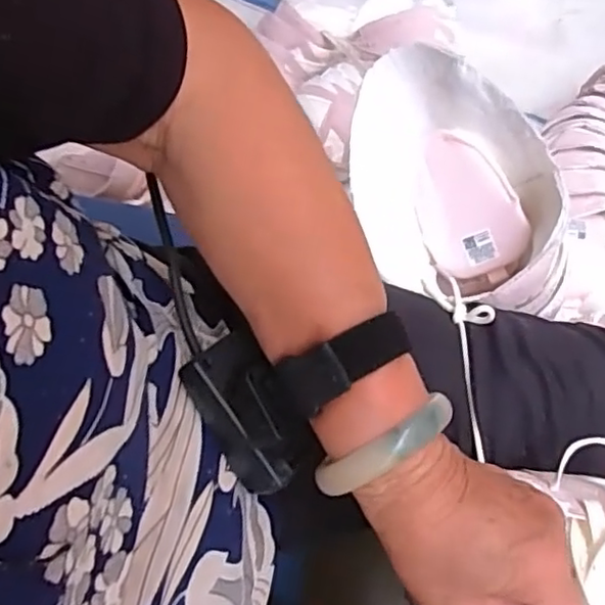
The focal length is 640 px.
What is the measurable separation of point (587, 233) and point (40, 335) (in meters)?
0.65

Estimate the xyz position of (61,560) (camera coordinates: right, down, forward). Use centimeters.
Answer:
(-7.3, 7.9, 22.7)

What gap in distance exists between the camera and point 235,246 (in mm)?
272

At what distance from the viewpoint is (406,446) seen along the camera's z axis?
26.5 cm

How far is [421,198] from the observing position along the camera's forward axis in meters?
0.51

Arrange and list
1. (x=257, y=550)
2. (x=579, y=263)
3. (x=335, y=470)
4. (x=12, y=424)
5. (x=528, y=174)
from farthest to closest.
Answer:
(x=579, y=263) > (x=528, y=174) > (x=257, y=550) > (x=335, y=470) > (x=12, y=424)

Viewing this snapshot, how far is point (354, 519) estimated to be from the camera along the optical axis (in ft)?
1.41

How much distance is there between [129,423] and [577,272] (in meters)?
0.62

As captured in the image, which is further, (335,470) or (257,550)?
(257,550)

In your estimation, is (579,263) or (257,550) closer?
(257,550)

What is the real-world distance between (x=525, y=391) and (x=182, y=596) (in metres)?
0.21

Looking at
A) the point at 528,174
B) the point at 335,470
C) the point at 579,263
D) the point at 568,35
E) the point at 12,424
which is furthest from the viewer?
the point at 568,35

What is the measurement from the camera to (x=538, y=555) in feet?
0.84

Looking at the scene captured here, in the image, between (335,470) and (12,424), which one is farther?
(335,470)

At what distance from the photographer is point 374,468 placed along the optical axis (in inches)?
10.49

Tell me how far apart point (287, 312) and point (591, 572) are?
200 millimetres

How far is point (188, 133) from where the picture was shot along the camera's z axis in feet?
0.86

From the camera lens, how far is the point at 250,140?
260 millimetres

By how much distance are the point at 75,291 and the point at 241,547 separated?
15.6 cm

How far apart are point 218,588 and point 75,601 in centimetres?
8.2

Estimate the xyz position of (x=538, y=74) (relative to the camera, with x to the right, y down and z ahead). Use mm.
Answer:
(398, -386, 990)

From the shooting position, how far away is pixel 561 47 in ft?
3.13

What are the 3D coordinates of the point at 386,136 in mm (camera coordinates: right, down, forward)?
(70, -136, 500)
